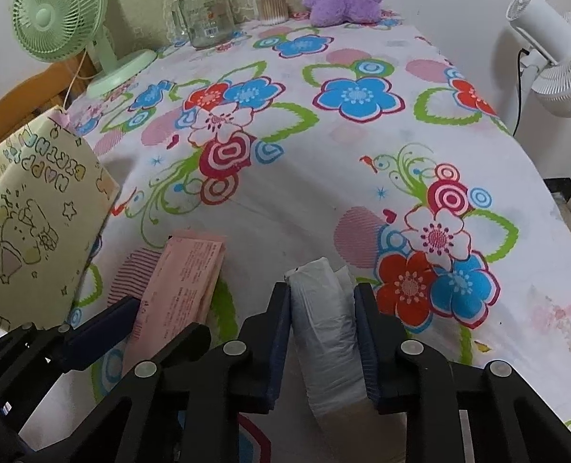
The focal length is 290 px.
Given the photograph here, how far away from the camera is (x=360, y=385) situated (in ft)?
0.307

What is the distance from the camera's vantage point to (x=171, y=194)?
21.0 cm

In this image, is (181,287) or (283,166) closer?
(181,287)

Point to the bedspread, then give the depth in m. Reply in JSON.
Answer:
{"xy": [371, 158], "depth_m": 0.188}

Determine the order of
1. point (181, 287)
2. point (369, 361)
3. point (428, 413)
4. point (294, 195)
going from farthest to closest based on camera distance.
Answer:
point (294, 195) > point (181, 287) > point (369, 361) > point (428, 413)

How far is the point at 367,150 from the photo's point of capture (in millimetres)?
193

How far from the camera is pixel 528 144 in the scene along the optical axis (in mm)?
701

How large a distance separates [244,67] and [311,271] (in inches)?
12.27

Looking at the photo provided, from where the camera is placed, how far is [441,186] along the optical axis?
0.531 ft

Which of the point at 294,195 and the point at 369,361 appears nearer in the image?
the point at 369,361

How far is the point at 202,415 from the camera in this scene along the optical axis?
57 millimetres

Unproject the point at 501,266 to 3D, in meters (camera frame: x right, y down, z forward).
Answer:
(0.113, 0.021, 0.124)

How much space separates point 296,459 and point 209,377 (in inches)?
2.76

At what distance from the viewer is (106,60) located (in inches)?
17.37

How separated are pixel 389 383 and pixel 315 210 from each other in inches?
4.66

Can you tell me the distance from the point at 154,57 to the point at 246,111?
1.338 ft

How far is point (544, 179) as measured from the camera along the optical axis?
81.8 cm

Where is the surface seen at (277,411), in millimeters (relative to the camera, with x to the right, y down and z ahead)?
(-6, 80, 114)
